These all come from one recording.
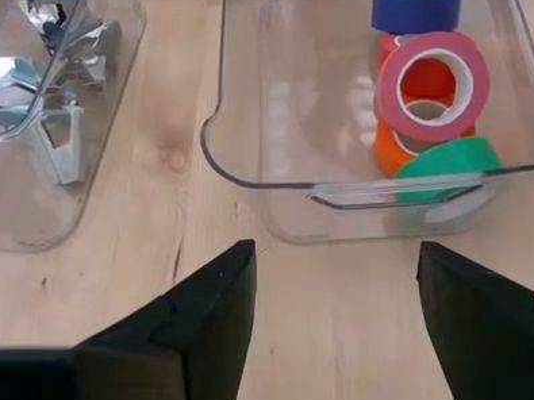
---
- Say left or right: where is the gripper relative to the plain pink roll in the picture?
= left
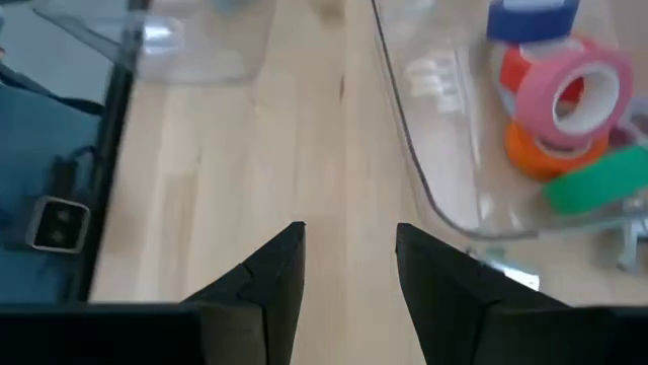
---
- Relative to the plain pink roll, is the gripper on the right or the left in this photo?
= left
